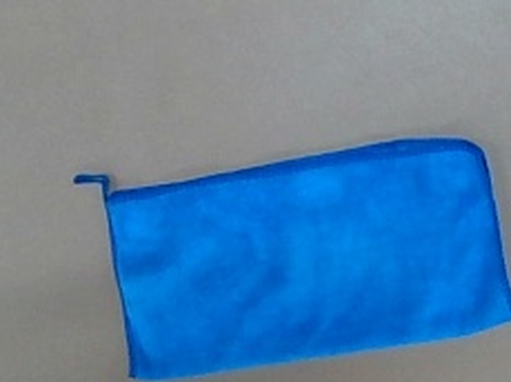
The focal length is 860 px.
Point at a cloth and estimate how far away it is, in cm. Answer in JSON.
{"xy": [358, 249], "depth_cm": 63.8}
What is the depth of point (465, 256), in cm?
63.8
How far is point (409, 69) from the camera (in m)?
0.631
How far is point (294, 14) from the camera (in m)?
0.627
